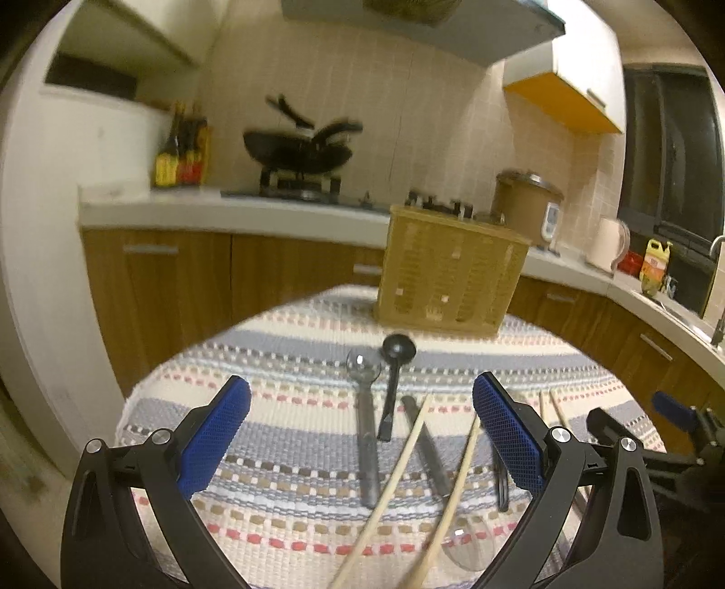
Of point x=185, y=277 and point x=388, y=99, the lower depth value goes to point x=185, y=277.
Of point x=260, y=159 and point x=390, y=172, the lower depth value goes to point x=260, y=159.
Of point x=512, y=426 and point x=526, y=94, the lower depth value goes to point x=512, y=426.
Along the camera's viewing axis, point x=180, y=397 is 19.1 centimeters out.
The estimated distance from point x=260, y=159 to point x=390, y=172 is 54.2 centimeters.
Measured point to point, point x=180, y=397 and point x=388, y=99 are 111.2 centimeters apart.
